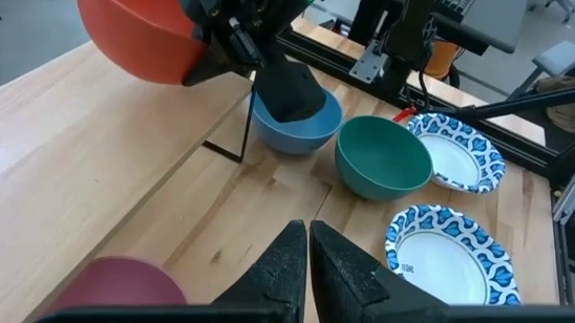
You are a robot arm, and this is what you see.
How far back from the lens is the spot at column 56, row 137 in inches? Round it. Digits only. 12
does the spot at column 315, row 95 sit further than 6.2 in away from the lens Yes.
Range to the spot at column 162, row 28 in inches? Round it. Digits only. 10
How far away does the spot at column 379, row 94 sit from the point where this was shot in inches? Round it. Digits only. 28
Along the optical axis, what's the offset from the spot at column 358, row 295 to the spot at column 265, row 37 in inches? Round it. Digits only. 8
Say how far the spot at column 162, row 28 is from the spot at column 379, row 94. Answer in inches. Round it. Digits only. 21
what is distance of the spot at column 59, row 282 to the camera
Answer in inches. Round it. Digits only. 9
